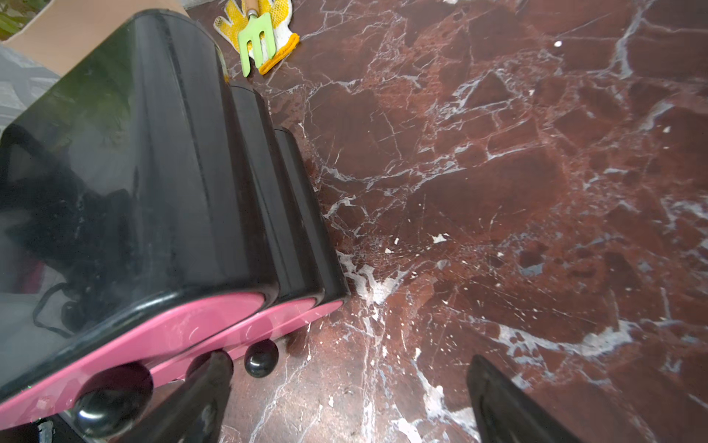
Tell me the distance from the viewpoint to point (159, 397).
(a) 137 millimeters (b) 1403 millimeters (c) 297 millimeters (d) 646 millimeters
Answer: c
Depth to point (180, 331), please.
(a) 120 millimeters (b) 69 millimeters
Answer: a
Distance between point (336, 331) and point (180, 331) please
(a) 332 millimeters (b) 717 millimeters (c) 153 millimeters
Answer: c
